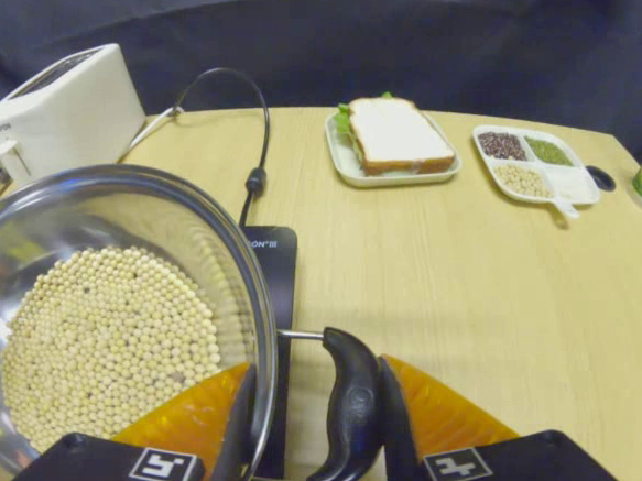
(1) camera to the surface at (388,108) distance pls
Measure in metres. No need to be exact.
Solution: 0.41 metres, roughly.
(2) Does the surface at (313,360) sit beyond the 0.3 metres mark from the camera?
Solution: No
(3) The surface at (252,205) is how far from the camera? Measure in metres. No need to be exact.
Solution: Around 0.37 metres.
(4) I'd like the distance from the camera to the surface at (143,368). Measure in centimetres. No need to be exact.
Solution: The camera is 19 centimetres from the surface at (143,368).
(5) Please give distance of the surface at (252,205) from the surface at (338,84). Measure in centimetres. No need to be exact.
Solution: Roughly 35 centimetres in a straight line.
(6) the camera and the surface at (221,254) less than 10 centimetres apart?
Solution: No
